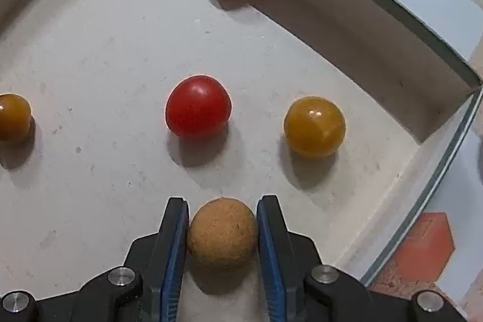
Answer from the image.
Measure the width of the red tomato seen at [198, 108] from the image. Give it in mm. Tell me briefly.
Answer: I'd put it at 23 mm.
